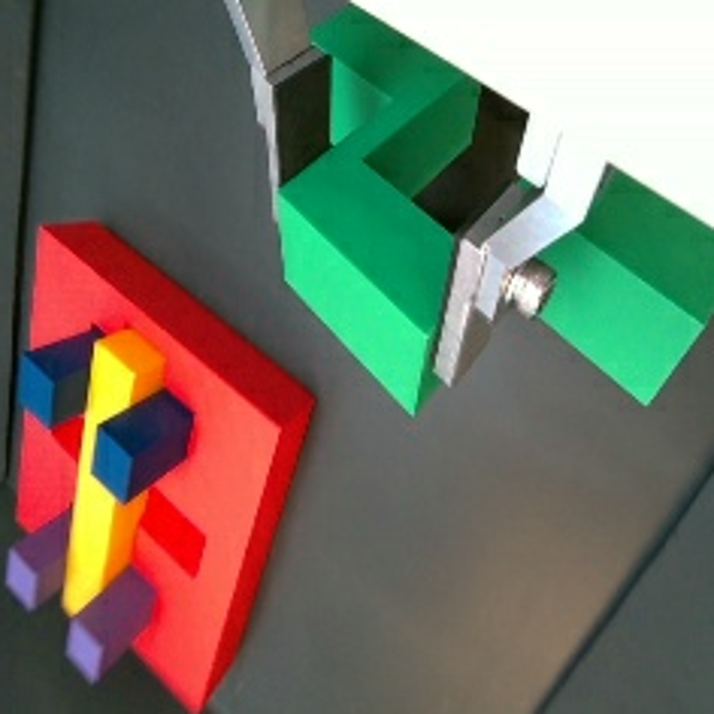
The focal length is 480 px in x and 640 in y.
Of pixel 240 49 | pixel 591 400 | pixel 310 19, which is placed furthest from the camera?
pixel 240 49

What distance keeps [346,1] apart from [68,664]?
0.503 m

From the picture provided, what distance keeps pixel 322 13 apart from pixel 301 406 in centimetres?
19.3

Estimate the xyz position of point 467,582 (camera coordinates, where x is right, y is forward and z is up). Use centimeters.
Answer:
(7.7, 33.3, -11.9)

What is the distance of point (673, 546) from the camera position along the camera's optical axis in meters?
0.268

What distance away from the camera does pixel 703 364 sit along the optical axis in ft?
0.841

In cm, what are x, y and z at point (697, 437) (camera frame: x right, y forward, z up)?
(18.7, 26.3, -3.3)

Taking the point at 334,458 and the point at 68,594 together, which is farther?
the point at 68,594

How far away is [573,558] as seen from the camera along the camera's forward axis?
0.301 metres

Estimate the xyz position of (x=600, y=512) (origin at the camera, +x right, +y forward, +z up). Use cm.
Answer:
(14.8, 29.0, -7.1)

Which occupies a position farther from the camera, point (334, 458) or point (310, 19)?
point (334, 458)

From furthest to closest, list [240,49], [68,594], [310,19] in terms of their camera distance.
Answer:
[68,594] > [240,49] > [310,19]

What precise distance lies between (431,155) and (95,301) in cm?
27.3

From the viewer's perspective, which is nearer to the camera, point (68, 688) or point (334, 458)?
point (334, 458)

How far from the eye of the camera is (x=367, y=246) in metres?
0.148

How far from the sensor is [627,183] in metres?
0.168

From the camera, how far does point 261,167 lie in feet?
1.098

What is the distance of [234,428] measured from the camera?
0.318 m

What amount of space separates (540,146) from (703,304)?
0.261 ft

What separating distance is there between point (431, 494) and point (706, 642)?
0.159 m

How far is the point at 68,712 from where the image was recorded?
425 mm

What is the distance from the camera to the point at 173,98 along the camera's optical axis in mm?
351

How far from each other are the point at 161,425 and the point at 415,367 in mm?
228
